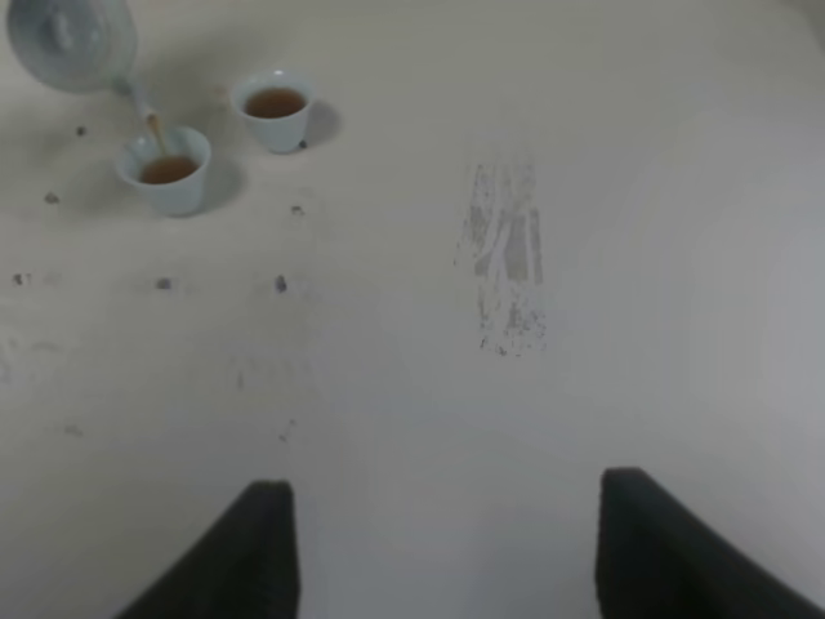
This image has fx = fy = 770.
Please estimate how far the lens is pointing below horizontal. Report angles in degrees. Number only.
51
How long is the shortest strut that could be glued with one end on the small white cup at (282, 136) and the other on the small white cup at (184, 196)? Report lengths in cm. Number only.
3.4
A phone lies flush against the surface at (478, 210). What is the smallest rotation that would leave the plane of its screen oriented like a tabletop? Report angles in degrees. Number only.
0
